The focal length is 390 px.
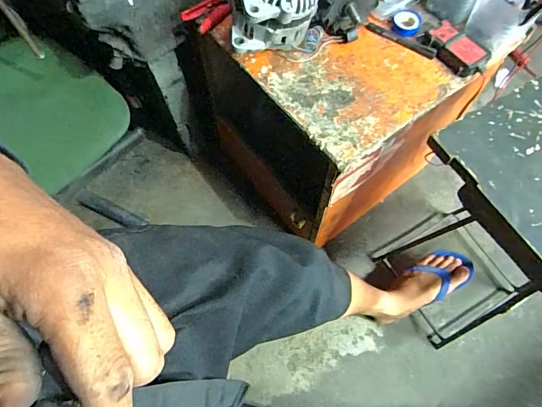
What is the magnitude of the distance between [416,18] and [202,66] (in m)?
0.452

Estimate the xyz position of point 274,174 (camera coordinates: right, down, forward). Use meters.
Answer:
(0.009, -0.081, 1.110)

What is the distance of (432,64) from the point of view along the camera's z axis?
701 millimetres

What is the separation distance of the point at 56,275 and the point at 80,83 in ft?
2.913

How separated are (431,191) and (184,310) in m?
0.939

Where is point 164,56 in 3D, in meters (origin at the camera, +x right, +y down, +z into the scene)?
(-0.221, -0.307, 0.828)

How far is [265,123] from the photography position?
1.016 metres

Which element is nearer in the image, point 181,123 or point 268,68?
point 268,68

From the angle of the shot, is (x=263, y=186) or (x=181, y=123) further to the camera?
(x=263, y=186)

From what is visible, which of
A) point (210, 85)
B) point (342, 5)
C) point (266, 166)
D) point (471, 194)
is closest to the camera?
point (471, 194)

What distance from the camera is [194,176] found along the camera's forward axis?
45.86 inches

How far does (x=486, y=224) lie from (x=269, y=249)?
0.350 m

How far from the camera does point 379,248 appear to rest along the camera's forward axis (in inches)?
42.34

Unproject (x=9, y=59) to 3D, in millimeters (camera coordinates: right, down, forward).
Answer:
(-607, -333, 926)

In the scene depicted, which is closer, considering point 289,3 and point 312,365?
point 289,3

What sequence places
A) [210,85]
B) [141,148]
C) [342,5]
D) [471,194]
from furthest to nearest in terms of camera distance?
[141,148] → [210,85] → [342,5] → [471,194]

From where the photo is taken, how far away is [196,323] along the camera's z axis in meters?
0.420

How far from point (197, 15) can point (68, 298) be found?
0.726 meters

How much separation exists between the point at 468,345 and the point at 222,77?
2.909ft

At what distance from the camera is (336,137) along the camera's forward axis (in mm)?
641

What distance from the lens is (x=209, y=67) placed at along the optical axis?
2.925ft

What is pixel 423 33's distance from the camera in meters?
0.724

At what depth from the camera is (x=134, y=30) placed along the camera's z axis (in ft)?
2.393
